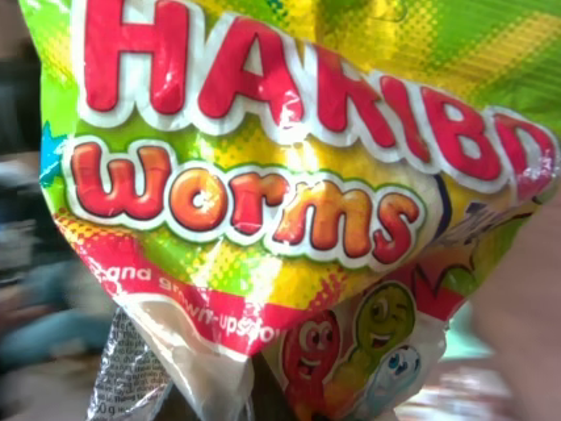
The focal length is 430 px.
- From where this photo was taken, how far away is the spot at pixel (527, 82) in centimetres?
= 10.0
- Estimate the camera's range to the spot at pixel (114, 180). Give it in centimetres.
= 7.9
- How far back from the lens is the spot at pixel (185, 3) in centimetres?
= 8.0
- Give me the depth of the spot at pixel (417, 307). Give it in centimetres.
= 11.2
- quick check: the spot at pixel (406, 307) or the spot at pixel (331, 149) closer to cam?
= spot at pixel (331, 149)
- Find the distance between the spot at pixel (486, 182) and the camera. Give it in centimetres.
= 9.3
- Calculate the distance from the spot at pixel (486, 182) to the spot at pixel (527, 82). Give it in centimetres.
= 2.6
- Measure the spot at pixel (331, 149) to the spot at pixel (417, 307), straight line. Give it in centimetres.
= 5.3
